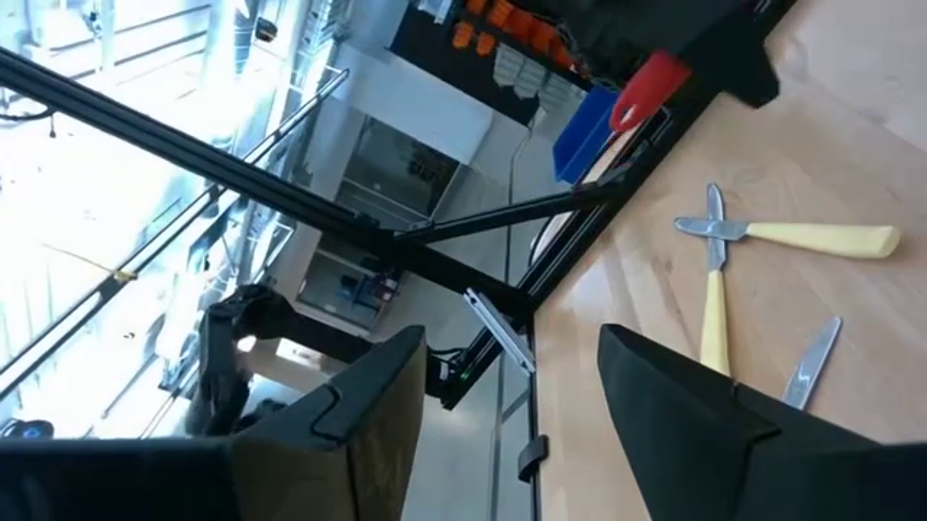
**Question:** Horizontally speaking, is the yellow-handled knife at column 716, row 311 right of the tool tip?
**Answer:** yes

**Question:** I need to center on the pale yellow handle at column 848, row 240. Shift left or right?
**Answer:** right

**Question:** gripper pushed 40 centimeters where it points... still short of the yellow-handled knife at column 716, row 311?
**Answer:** no

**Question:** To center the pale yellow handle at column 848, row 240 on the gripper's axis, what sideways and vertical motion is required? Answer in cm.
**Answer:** 23.1 right / 3.3 down

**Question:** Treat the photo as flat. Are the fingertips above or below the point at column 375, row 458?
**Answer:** above

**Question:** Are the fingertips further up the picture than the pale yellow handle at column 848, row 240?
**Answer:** no

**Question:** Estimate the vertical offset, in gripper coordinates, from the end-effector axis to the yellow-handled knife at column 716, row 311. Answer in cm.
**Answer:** 10.8 down

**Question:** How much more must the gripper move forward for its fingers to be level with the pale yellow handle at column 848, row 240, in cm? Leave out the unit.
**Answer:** 18.3

